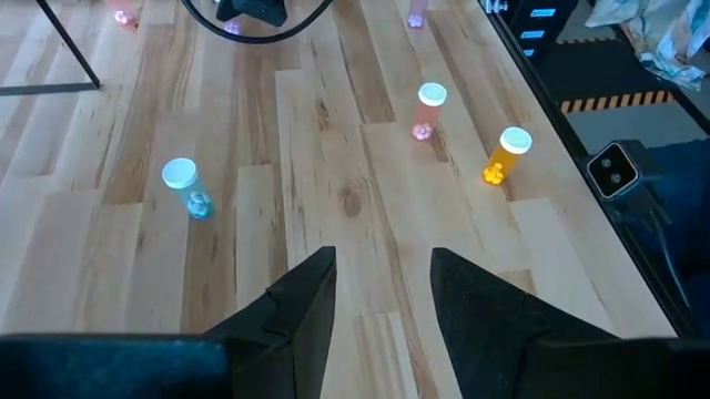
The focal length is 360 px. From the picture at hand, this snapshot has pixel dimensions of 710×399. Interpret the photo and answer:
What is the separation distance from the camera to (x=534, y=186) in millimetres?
373

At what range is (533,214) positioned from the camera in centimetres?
35.5

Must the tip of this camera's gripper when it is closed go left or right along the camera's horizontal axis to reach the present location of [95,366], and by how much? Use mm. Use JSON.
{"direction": "left", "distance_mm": 35}

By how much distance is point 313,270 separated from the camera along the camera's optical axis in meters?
0.09

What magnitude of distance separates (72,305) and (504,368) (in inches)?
13.62

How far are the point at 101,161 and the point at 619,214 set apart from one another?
20.68 inches

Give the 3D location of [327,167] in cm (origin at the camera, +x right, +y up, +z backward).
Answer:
(-3.1, 3.6, -37.3)

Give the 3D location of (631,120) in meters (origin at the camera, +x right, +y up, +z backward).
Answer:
(1.309, 0.393, -1.695)

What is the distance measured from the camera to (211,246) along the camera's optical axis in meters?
0.32

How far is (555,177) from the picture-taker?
0.38 meters

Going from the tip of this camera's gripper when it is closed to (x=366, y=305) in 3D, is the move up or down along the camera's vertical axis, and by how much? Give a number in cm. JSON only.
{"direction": "down", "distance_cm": 6.7}

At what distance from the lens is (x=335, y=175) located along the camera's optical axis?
0.37 metres

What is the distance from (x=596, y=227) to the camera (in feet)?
1.15

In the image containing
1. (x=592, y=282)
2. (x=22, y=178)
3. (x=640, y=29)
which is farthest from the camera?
(x=640, y=29)

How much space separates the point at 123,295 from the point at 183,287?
48mm

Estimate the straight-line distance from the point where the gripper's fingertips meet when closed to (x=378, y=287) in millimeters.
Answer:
208

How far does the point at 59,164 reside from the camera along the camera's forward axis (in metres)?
0.36

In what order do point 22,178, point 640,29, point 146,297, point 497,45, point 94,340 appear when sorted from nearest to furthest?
1. point 94,340
2. point 146,297
3. point 22,178
4. point 497,45
5. point 640,29

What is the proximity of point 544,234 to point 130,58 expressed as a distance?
0.52m

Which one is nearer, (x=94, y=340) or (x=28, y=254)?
(x=94, y=340)

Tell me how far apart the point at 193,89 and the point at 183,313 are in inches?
10.46

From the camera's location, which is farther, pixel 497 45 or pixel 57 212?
pixel 497 45

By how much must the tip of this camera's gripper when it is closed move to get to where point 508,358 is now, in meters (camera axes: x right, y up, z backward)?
(0.017, -0.009, 0.045)

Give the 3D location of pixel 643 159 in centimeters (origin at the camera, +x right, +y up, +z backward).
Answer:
(26.6, 4.0, -32.9)

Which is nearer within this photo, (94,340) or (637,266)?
(94,340)

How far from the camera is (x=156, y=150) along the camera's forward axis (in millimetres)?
374

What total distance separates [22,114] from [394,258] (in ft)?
1.41
